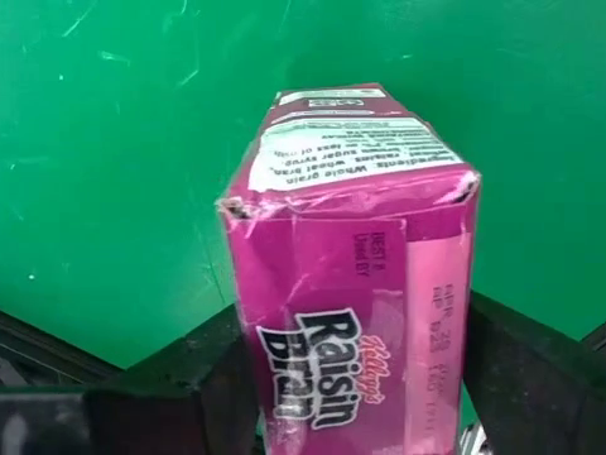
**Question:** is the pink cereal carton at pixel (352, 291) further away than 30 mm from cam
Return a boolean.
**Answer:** true

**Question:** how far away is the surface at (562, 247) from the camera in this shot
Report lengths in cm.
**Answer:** about 19.4 cm

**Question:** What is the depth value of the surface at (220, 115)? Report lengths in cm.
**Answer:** about 18.1 cm

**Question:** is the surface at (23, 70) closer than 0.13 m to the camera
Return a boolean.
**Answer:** false

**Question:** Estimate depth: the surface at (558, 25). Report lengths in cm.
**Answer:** about 15.2 cm

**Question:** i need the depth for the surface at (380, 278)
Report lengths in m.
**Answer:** about 0.072 m

